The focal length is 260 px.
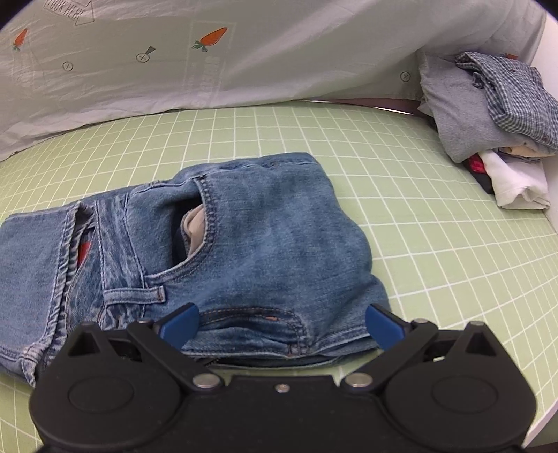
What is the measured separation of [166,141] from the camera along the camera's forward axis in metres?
0.373

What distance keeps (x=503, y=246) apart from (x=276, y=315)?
14.82 inches

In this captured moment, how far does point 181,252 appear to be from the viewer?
19.6 centimetres

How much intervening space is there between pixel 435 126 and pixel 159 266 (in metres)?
0.639

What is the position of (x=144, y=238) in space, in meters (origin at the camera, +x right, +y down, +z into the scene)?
(-0.113, -0.003, 0.187)

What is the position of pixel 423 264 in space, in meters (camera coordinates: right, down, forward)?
(0.158, 0.026, 0.266)

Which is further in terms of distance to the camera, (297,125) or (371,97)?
(371,97)

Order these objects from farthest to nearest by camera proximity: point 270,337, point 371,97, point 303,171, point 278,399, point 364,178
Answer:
point 371,97, point 364,178, point 303,171, point 270,337, point 278,399

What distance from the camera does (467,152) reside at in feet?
1.246

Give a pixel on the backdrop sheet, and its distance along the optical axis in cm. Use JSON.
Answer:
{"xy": [279, 63], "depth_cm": 40.2}

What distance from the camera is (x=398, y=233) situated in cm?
29.2

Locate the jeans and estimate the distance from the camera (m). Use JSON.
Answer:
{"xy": [251, 244], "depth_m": 0.206}

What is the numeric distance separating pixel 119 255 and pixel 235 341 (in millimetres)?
121

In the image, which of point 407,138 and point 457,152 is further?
point 407,138

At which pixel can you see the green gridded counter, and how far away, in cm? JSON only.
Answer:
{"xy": [436, 227], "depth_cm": 30.7}

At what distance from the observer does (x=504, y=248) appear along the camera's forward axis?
298mm

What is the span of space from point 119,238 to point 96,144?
1.091 feet

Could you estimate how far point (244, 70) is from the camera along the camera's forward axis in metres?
0.413

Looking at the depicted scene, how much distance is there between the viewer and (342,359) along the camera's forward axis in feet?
0.644

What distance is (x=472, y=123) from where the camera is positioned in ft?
1.128
